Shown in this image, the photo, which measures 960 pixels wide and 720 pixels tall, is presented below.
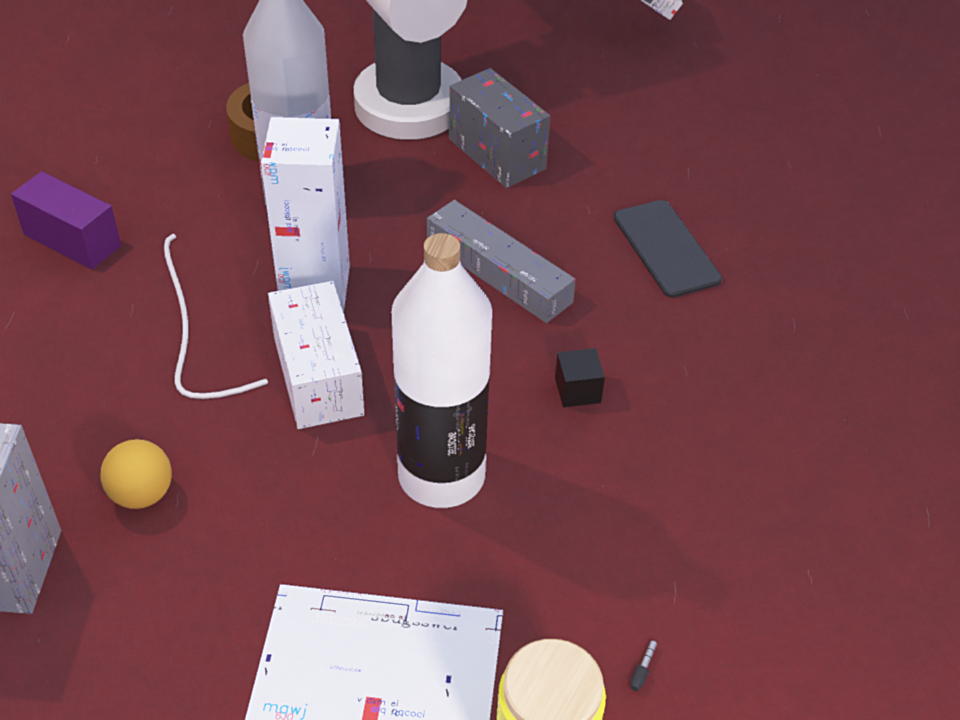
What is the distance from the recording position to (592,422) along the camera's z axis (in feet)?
4.455

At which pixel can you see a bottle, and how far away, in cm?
(441, 378), 113.7 cm

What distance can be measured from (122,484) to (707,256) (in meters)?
0.715

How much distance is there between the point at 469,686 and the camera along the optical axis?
1.151 m

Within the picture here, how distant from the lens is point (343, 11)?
185.9 centimetres

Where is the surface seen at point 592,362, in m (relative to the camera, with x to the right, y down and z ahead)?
(0.118, 0.003, 1.358)

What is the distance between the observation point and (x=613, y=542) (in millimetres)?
1258

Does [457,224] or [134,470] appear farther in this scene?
[457,224]

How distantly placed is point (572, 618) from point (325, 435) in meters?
0.324

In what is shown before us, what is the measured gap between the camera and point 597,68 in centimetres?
178.0

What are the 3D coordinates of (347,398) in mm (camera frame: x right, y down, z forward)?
(-136, 39, 1329)

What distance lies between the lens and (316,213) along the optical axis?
53.10 inches

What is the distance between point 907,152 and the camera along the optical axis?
1.672 m

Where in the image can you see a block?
(66,219)

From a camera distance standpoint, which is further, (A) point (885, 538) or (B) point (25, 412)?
(B) point (25, 412)

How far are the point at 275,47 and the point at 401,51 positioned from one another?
0.826 ft

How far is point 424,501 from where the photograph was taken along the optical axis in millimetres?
1278

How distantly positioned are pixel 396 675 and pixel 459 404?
24.8 cm

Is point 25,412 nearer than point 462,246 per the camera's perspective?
Yes
